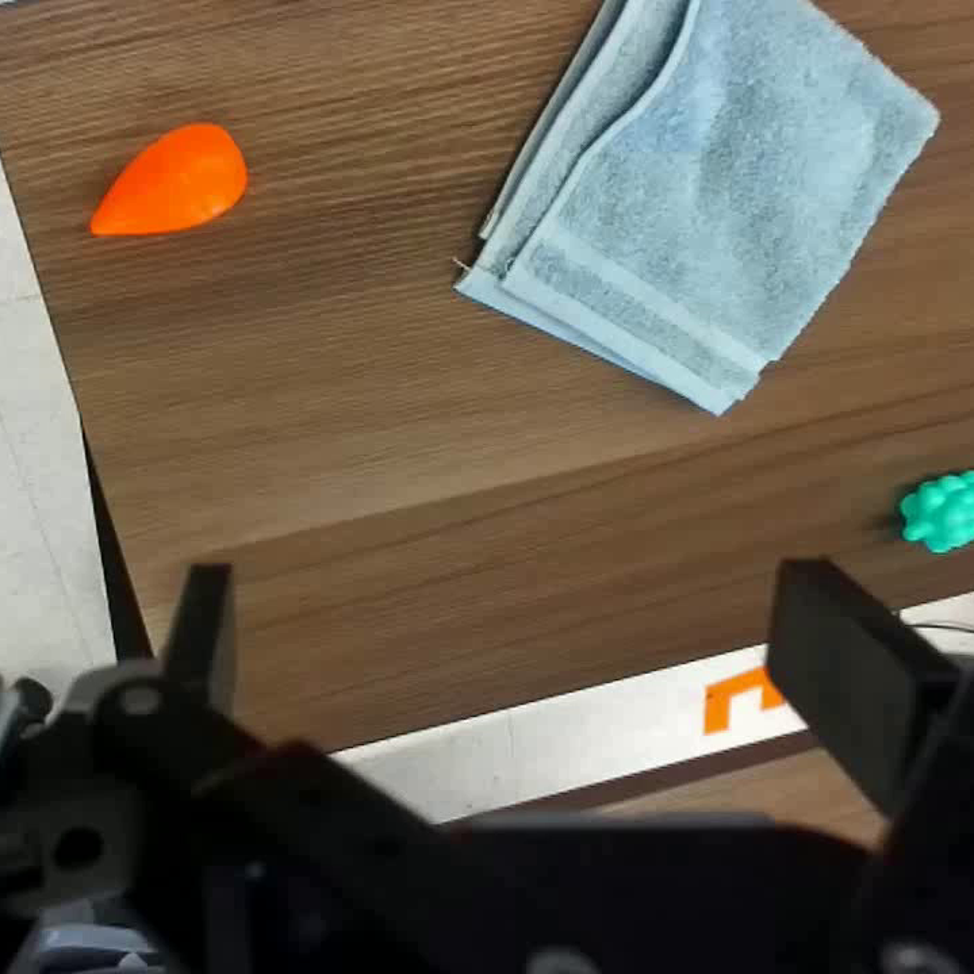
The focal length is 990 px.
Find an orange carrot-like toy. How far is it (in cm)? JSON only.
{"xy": [176, 187], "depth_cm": 43.1}
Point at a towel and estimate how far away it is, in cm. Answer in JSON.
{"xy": [736, 133], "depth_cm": 47.2}
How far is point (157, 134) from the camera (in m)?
0.43
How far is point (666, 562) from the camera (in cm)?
60.7
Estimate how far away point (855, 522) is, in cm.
61.6
